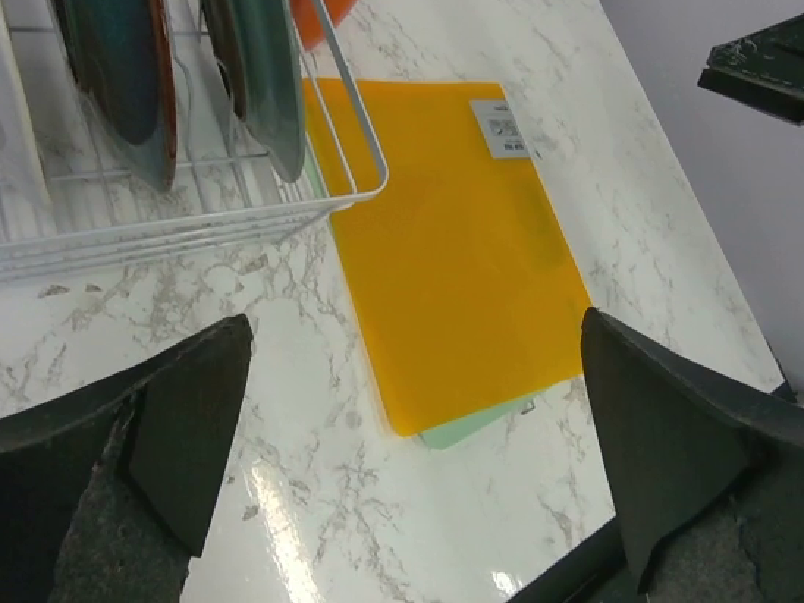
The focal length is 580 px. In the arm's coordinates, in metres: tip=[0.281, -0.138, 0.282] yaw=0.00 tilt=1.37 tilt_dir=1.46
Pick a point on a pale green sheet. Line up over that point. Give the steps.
Pale green sheet: pixel (464, 430)
Going straight down, the gripper lands at: (203, 450)
Offset right in the picture ≈ 0.193 m
Offset up in the picture ≈ 0.027 m
Picture right, in the arm's axes = (cos(yaw), sin(yaw)) = (cos(0.00), sin(0.00)) = (1.000, 0.000)
Picture up, in the arm's axes = (-sin(yaw), cos(yaw)) = (0.000, 1.000)
Move = offset right * picture right + offset up * picture up = 0.193 * (1.000, 0.000) + 0.027 * (0.000, 1.000) = (0.193, 0.027) m
Target = tip + move = (0.281, -0.138) + (0.193, 0.027) = (0.474, -0.111) m
Distance to move = sqrt(0.193^2 + 0.027^2) = 0.195 m
Already lined up (within 0.02 m)? 0.195 >= 0.02, so no
